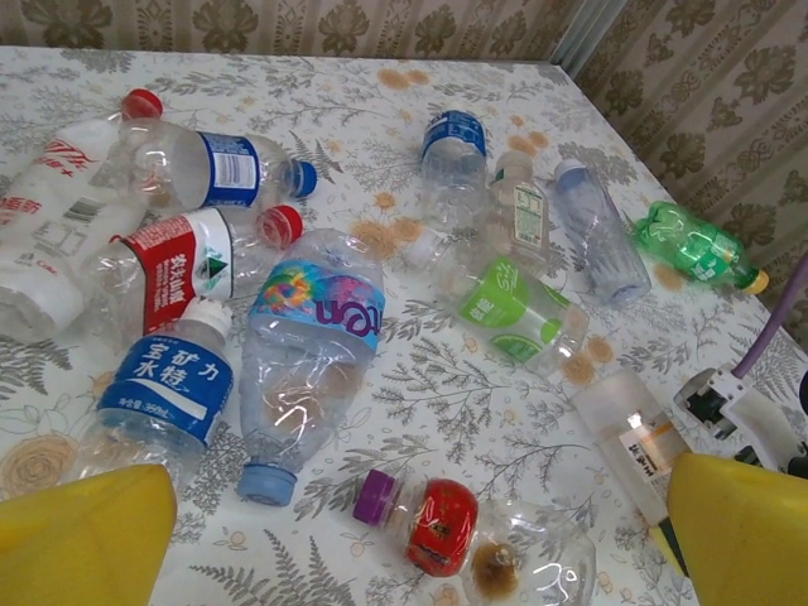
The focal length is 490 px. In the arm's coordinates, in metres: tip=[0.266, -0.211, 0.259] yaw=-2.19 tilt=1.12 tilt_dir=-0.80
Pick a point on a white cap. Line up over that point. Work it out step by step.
White cap: at (211, 312)
Spot straight below the gripper: (270, 604)
Error right in the picture ≈ -0.066 m
Error up in the picture ≈ 0.154 m
Picture right, in the arm's axes = (cos(yaw), sin(yaw)) = (cos(-2.19), sin(-2.19)) = (-0.580, -0.814)
Picture up, in the arm's axes = (-sin(yaw), cos(yaw)) = (0.814, -0.580)
Move = error right * picture right + error up * picture up = -0.066 * (-0.580, -0.814) + 0.154 * (0.814, -0.580) = (0.164, -0.036) m
Goal = tip + move = (0.266, -0.211) + (0.164, -0.036) = (0.430, -0.247) m
Length of the move = sqrt(0.164^2 + (-0.036)^2) = 0.168 m
Lined up before moving (within 0.02 m)? 0.168 >= 0.02, so no
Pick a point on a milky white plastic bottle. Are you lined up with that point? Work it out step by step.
Milky white plastic bottle: at (63, 208)
Spot straight below the gripper: (270, 604)
Error right in the picture ≈ -0.177 m
Error up in the picture ≈ 0.223 m
Picture right, in the arm's axes = (cos(yaw), sin(yaw)) = (cos(-2.19), sin(-2.19)) = (-0.580, -0.814)
Picture up, in the arm's axes = (-sin(yaw), cos(yaw)) = (0.814, -0.580)
Move = error right * picture right + error up * picture up = -0.177 * (-0.580, -0.814) + 0.223 * (0.814, -0.580) = (0.284, 0.015) m
Goal = tip + move = (0.266, -0.211) + (0.284, 0.015) = (0.550, -0.196) m
Length of the move = sqrt(0.284^2 + 0.015^2) = 0.284 m
Lined up (within 0.02 m)? 0.284 >= 0.02, so no
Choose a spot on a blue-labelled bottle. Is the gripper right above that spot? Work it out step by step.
Blue-labelled bottle: at (316, 314)
Spot straight below the gripper: (270, 604)
Error right in the picture ≈ 0.000 m
Error up in the picture ≈ 0.164 m
Picture right, in the arm's axes = (cos(yaw), sin(yaw)) = (cos(-2.19), sin(-2.19)) = (-0.580, -0.814)
Picture up, in the arm's axes = (-sin(yaw), cos(yaw)) = (0.814, -0.580)
Move = error right * picture right + error up * picture up = 0.000 * (-0.580, -0.814) + 0.164 * (0.814, -0.580) = (0.133, -0.095) m
Goal = tip + move = (0.266, -0.211) + (0.133, -0.095) = (0.399, -0.306) m
Length of the move = sqrt(0.133^2 + (-0.095)^2) = 0.163 m
Lined up (within 0.02 m)? 0.163 >= 0.02, so no
